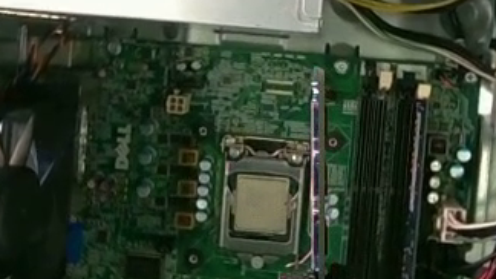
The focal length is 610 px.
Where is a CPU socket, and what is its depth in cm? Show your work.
Pixel: (264, 175)
Edges: (257, 254), (266, 139)
Size in pixels = sqrt((266 - 257)^2 + (254 - 139)^2) = 115 px
Real size ≈ 6.5 cm
Distance from the camera = focal length * real size / size in pixels = 610 * 6.5 / 115 = 34.5 cm
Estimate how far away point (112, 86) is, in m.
0.35
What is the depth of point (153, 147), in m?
0.35
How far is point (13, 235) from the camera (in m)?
0.25
